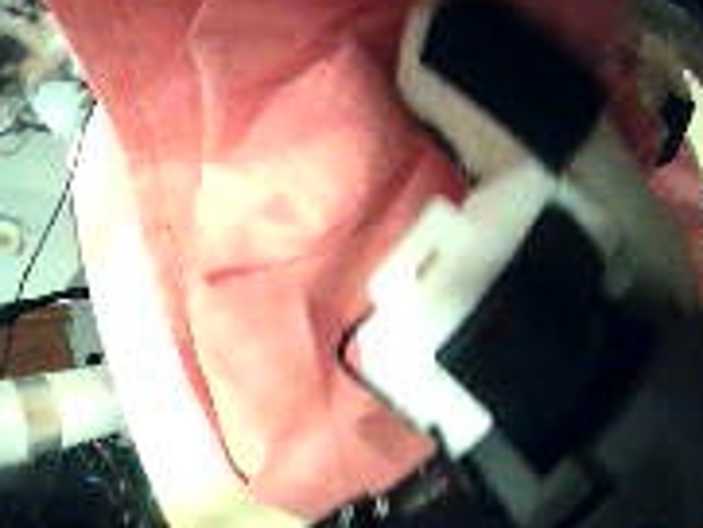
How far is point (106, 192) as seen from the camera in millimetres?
278

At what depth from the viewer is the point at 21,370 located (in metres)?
0.745

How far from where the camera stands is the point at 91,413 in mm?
212

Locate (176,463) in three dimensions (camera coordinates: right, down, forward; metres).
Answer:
(-0.161, 0.198, 0.210)

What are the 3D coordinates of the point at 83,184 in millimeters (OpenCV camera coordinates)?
(-370, -136, 304)

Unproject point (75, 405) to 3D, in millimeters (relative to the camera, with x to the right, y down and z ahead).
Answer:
(-289, 150, 197)

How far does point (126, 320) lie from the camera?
0.246 m

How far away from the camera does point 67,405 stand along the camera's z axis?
188 mm

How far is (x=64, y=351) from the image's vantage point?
1013 millimetres

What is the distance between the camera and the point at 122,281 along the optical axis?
253 millimetres

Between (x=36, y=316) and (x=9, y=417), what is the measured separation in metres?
1.522

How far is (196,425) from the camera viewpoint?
20.7 cm

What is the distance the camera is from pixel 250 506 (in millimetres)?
184

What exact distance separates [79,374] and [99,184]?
253 millimetres

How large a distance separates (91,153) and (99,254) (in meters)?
0.170

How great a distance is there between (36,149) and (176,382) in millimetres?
2357
